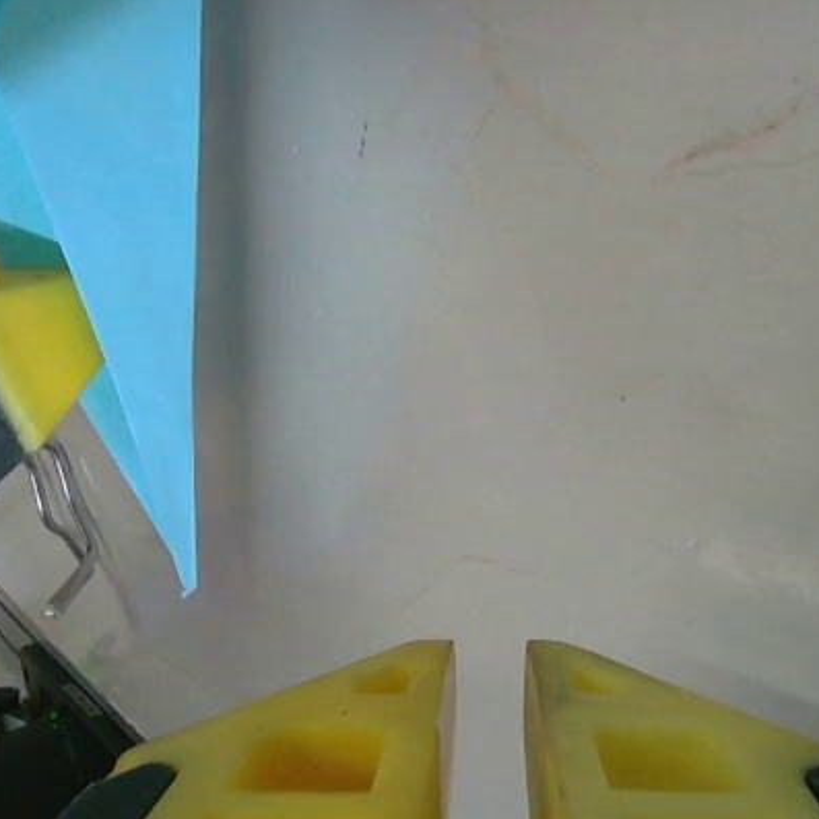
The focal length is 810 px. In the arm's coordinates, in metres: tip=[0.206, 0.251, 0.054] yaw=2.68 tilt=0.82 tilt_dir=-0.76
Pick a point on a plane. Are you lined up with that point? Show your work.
Plane: pixel (110, 164)
Where the gripper would land if lowered vertically: (697, 561)
Gap right in the picture ≈ -0.114 m
Gap up in the picture ≈ 0.059 m
Picture right, in the arm's axes = (cos(yaw), sin(yaw)) = (cos(2.68), sin(2.68)) = (-0.895, 0.445)
Picture up, in the arm's axes = (-sin(yaw), cos(yaw)) = (-0.445, -0.895)
Move = gap right × picture right + gap up × picture up = -0.114 × (-0.895, 0.445) + 0.059 × (-0.445, -0.895) = (0.076, -0.104) m
New position = tip + move = (0.206, 0.251) + (0.076, -0.104) = (0.282, 0.147) m
Distance to move = √(0.076² + (-0.104)²) = 0.129 m
Lined up (within 0.02 m)? 0.129 ≥ 0.02, so no
